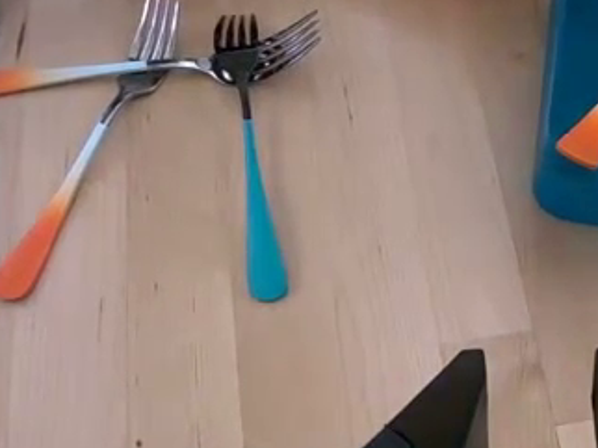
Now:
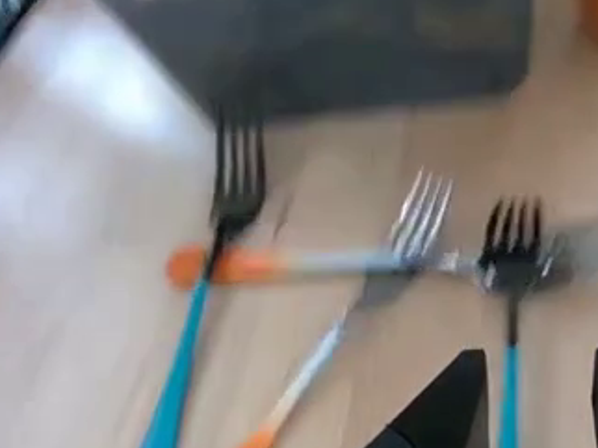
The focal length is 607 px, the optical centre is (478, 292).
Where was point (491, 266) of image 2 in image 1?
[221, 64]
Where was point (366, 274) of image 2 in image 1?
[117, 77]
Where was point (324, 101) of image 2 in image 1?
out of view
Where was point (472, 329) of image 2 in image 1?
[215, 112]
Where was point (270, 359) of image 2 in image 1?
[45, 152]
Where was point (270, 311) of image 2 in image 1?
[33, 115]
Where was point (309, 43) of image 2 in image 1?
out of view
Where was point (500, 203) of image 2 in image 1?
[222, 18]
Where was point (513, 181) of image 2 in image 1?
[230, 0]
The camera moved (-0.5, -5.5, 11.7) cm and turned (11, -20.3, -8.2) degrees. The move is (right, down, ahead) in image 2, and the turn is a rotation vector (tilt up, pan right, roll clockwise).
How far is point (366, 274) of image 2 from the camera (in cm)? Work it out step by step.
Match in image 1: (117, 77)
Lens distortion: small
With the camera's turn undone = (117, 77) rotated by (-11, 20.3, 8.2) degrees = (396, 192)
Disparity in y = 192 - 274 = -82 px
Pixels from centre = 192 - 292 = -100 px
Depth = (focal length * move down - pixels from centre * move ahead) / disparity = (607 * (-5.5) - (-100) * 11.7) / (-82) = (-3338.5 - (-1170)) / (-82) = -2168.5 / (-82) = 26.4 cm
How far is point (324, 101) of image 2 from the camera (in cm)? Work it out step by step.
Match in image 1: out of view, so can't triangulate
Estimated depth ~ 30.5 cm
